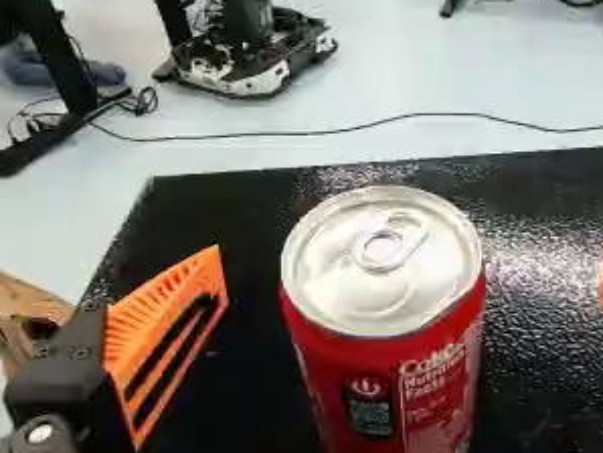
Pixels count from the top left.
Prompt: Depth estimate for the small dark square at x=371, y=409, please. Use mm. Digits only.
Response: 139

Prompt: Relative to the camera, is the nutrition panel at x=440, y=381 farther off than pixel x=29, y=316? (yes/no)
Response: No.

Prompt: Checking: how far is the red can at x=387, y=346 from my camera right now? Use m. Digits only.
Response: 0.121

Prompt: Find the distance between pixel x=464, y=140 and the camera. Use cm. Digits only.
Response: 161.4

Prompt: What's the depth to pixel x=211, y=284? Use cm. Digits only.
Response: 19.0

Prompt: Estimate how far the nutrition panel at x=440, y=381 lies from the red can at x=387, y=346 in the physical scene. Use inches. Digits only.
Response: 0.9

